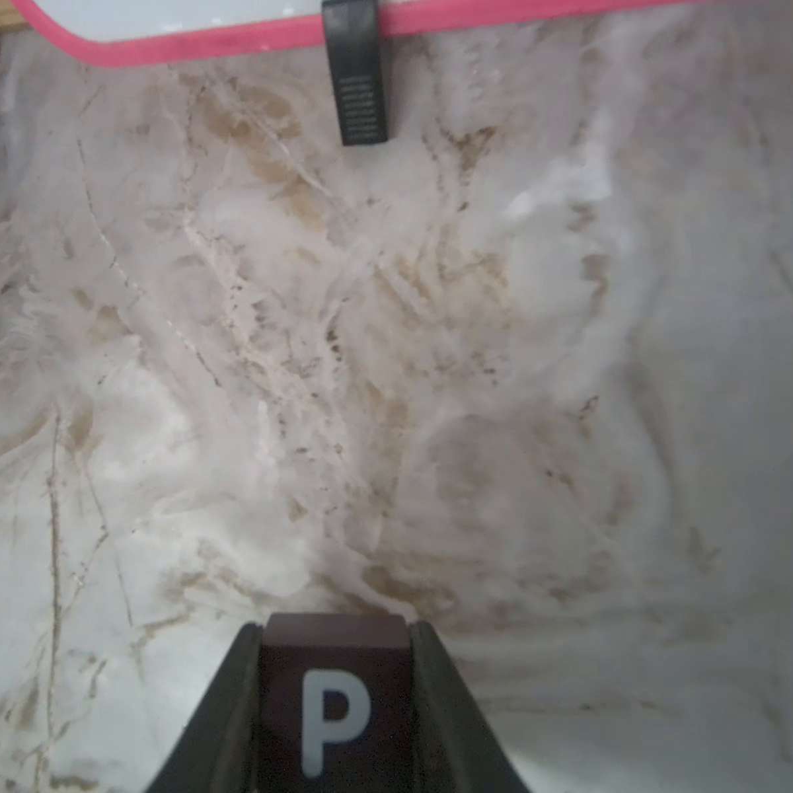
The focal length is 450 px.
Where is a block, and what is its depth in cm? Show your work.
Location: (335, 662)
Edges: (260, 703), (412, 703)
Span in the image = 412 - 260 = 152 px
Physical span ≈ 2.7 cm
Distance = focal length × physical span / span in the image = 450 × 2.7 / 152 = 8.0 cm
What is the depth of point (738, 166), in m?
0.104
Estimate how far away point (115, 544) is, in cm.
13.6
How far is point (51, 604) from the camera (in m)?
0.140
